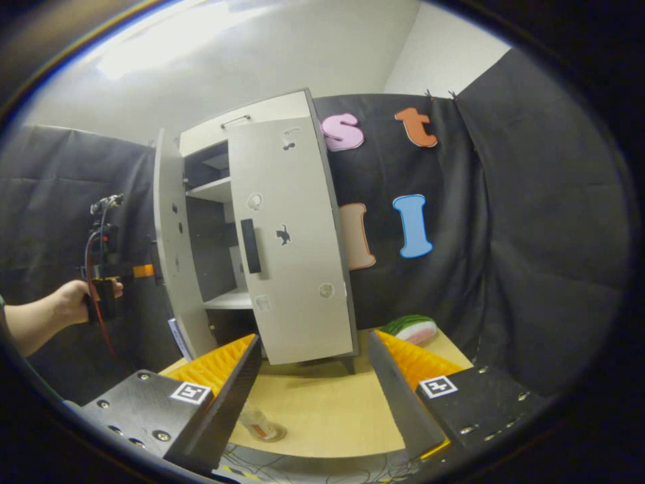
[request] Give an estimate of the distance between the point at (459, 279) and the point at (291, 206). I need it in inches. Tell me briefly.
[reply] The distance separating the point at (459, 279) and the point at (291, 206) is roughly 36.1 in.
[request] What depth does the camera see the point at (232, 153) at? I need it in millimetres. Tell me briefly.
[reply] The range from the camera to the point at (232, 153) is 499 mm.
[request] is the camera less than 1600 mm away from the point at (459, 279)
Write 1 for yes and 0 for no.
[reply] 1
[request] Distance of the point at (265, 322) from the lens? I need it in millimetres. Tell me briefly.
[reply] The distance between the lens and the point at (265, 322) is 513 mm.
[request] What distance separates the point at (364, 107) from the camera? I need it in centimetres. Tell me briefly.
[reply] Looking through the camera, the point at (364, 107) is about 90.4 cm away.
